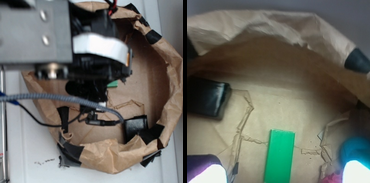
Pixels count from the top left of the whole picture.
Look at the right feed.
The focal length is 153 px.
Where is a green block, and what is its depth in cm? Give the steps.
Position in the image: (280, 157)
Endpoints: (266, 156), (292, 159)
Apparent span = √((292 − 266)² + (159 − 156)²) = 26 px
Actual span ≈ 3.1 cm
Distance = focal length × actual span / apparent span = 153 × 3.1 / 26 = 18.2 cm
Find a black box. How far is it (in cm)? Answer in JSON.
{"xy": [205, 98], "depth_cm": 17.7}
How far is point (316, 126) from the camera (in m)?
0.194
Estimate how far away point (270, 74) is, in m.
0.194
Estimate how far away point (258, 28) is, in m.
0.123
